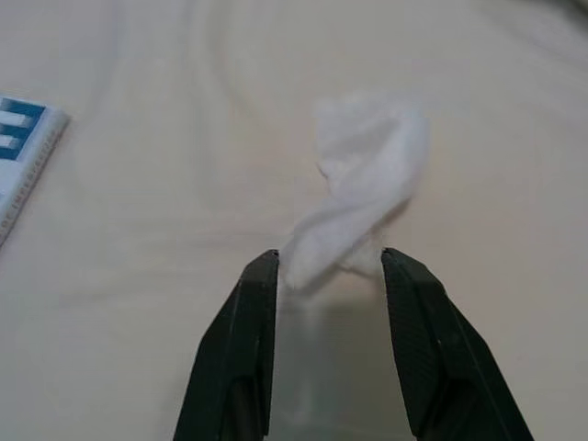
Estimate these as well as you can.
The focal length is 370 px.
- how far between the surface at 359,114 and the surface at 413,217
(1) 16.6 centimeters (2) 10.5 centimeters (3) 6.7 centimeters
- 3
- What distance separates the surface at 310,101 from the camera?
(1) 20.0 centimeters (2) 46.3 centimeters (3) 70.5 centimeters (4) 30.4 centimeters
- 1
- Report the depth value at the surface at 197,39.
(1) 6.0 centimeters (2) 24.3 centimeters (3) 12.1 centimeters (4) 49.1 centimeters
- 2
